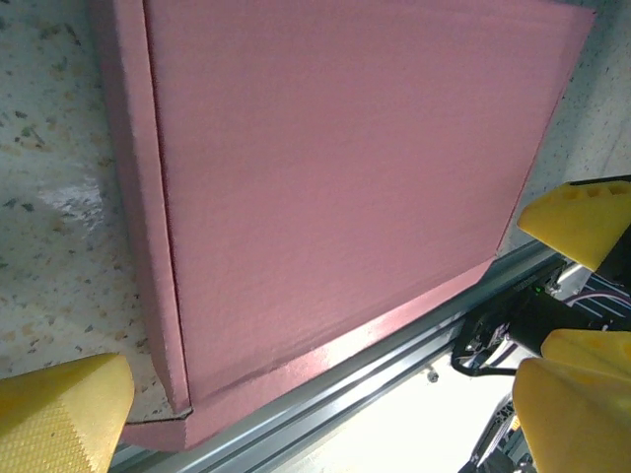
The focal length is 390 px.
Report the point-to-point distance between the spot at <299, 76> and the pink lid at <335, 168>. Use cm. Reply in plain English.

In the real scene, the spot at <299, 76> and the pink lid at <335, 168> are separated by 3.3 cm, point to point.

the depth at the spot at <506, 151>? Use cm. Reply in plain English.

The camera's distance to the spot at <506, 151> comes out to 18.2 cm.

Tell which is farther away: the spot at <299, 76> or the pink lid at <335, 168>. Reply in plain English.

Of the two, the spot at <299, 76> and the pink lid at <335, 168>, the farther is the pink lid at <335, 168>.

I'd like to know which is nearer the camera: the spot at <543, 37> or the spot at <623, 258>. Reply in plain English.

Between the spot at <543, 37> and the spot at <623, 258>, the lens is nearest to the spot at <543, 37>.

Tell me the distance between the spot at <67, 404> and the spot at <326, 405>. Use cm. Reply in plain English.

The distance from the spot at <67, 404> to the spot at <326, 405> is 21.2 cm.

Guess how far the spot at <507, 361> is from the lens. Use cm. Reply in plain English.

The spot at <507, 361> appears at a camera distance of 47.8 cm.

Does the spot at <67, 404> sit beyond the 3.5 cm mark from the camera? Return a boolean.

true

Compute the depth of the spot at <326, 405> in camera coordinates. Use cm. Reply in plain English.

The depth of the spot at <326, 405> is 25.9 cm.

